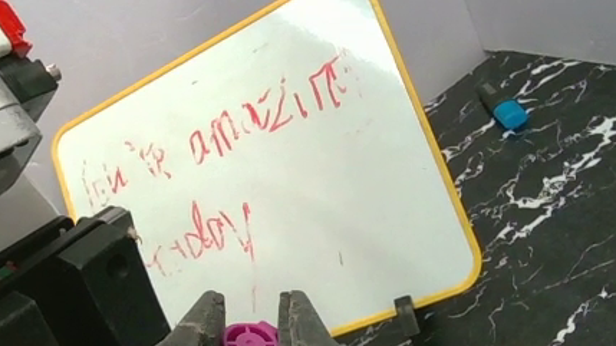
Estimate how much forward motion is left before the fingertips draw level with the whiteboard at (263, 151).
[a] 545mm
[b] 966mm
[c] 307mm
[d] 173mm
[c]
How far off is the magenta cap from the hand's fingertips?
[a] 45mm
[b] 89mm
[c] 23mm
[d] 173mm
[c]
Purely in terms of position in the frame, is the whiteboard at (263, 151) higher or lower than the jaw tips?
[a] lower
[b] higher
[b]
